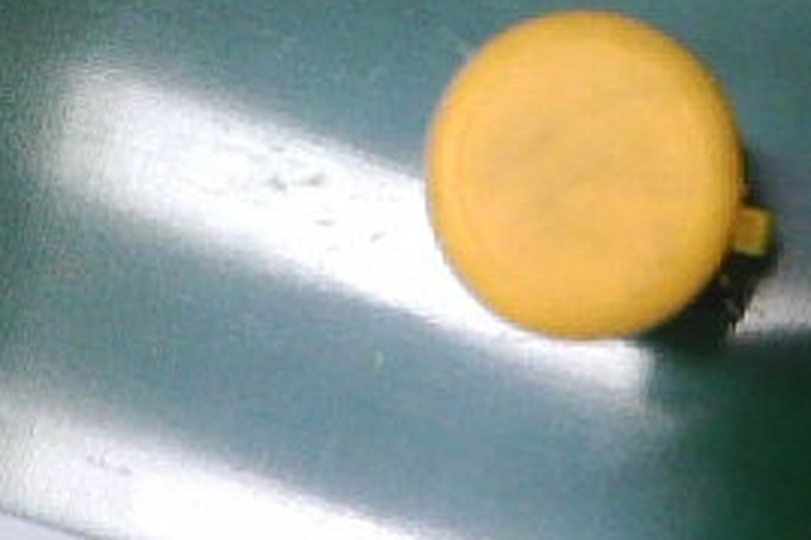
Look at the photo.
Query: How wide is the yellow button where the fingers would close on it?
(A) 2 cm (B) 1 cm (C) 3 cm (D) 6 cm
Result: (C) 3 cm
